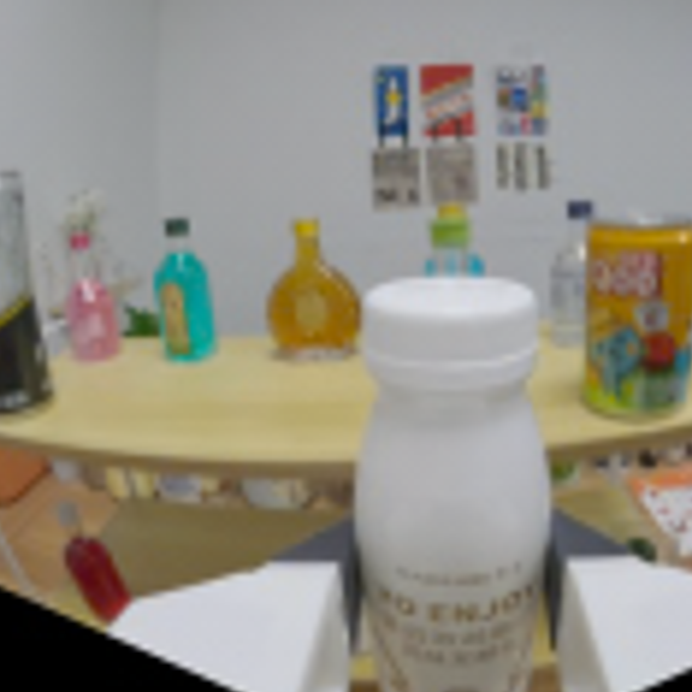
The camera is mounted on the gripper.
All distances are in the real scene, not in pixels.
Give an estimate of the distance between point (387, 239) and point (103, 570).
1835 mm
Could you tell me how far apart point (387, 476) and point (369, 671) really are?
255 mm
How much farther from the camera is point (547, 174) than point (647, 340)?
1664 mm
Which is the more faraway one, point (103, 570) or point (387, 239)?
point (387, 239)
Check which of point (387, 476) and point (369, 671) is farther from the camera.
point (369, 671)
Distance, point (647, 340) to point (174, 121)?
2188 mm
